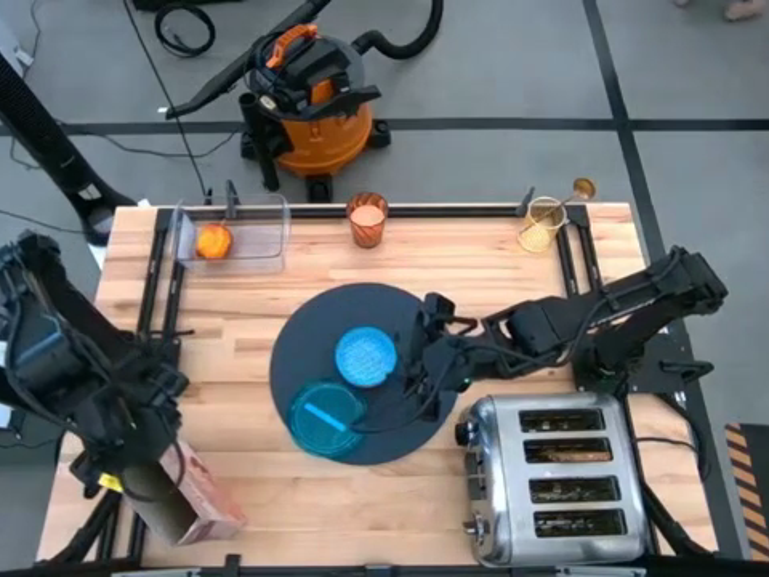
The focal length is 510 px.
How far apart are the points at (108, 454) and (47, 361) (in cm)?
11.9
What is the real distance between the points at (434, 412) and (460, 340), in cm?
16.4
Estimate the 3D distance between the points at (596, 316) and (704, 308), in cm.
16.0
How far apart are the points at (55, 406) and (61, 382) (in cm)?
2.7
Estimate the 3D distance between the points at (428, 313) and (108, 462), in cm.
44.0
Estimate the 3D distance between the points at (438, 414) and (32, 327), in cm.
51.2
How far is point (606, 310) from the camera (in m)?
0.62
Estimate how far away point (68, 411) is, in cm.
56.0
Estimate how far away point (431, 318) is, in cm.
74.1
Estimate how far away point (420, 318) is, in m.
0.75
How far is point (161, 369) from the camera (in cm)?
72.4
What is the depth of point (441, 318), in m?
0.74
